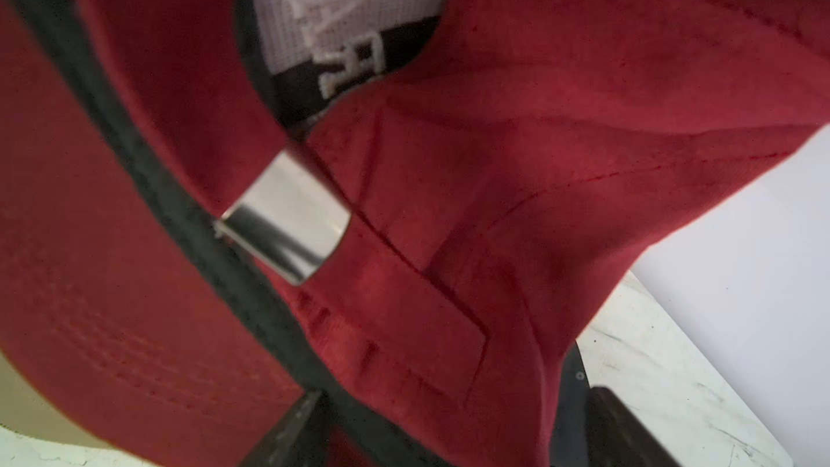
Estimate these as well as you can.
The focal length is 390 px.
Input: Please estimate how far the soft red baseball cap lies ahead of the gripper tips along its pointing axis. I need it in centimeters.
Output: 1.0
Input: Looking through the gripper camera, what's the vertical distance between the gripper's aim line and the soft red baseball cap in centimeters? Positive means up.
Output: 8.4
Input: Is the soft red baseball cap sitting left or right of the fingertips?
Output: right
